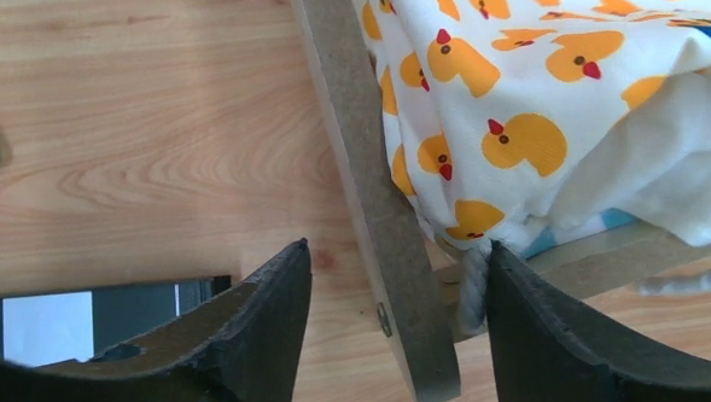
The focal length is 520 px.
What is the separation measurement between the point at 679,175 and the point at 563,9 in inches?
2.26

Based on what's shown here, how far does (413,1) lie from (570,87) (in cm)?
3.9

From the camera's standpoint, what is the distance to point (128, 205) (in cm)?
27.3

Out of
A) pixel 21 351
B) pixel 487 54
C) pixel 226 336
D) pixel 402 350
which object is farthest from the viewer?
pixel 21 351

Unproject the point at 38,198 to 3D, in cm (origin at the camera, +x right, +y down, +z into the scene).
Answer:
(-15.7, -0.1, 27.3)

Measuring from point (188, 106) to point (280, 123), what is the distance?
0.05 m

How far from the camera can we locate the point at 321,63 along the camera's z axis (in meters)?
0.13

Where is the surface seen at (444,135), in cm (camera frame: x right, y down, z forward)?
(2.0, -1.4, 11.5)

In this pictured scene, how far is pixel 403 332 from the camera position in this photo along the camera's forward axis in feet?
0.42

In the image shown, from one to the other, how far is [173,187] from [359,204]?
0.569ft

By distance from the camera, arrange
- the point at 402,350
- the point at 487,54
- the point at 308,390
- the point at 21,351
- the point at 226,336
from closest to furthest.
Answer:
the point at 226,336, the point at 487,54, the point at 402,350, the point at 21,351, the point at 308,390

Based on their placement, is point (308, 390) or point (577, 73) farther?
point (308, 390)

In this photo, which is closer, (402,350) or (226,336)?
(226,336)

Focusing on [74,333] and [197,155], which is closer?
[74,333]

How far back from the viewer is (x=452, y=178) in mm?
115

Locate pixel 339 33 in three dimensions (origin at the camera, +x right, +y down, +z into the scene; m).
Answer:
(-0.004, -0.042, 0.129)

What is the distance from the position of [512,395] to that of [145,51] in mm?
253

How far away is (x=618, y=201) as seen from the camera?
135 mm

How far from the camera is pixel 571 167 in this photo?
106 millimetres

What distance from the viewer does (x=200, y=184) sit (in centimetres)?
27.5

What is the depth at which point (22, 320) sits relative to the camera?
0.761 feet

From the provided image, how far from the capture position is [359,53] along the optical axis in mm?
129

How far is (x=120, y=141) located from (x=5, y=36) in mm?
79
